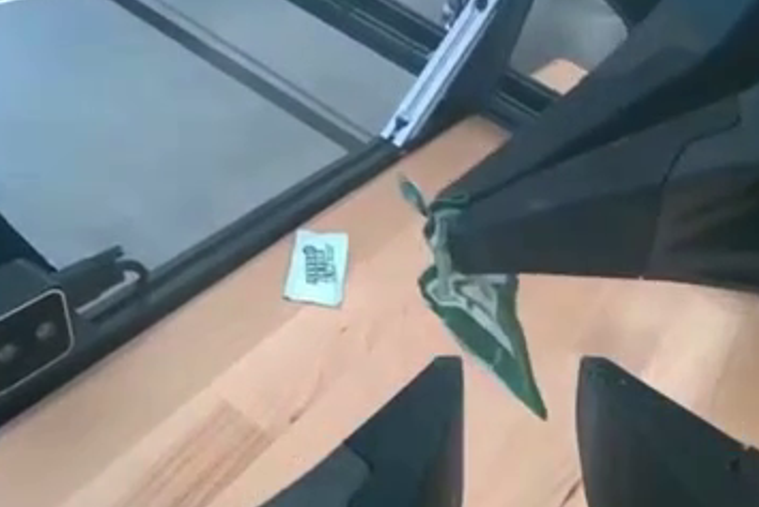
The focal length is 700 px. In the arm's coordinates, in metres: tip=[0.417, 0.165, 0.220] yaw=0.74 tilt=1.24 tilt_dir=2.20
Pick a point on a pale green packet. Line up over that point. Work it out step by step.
Pale green packet: at (484, 315)
Spot straight below the gripper: below the picture
Error right in the picture ~ -0.004 m
Error up in the picture ~ 0.019 m
Picture right, in the arm's axes = (cos(yaw), sin(yaw)) = (cos(0.74), sin(0.74)) = (0.738, 0.674)
Picture up, in the arm's axes = (-sin(yaw), cos(yaw)) = (-0.674, 0.738)
Move = error right * picture right + error up * picture up = -0.004 * (0.738, 0.674) + 0.019 * (-0.674, 0.738) = (-0.016, 0.011) m
New position = tip + move = (0.417, 0.165) + (-0.016, 0.011) = (0.401, 0.176) m
Distance to move = sqrt((-0.016)**2 + 0.011**2) = 0.019 m
Already lined up (within 0.02 m)? 0.019 < 0.02, so yes
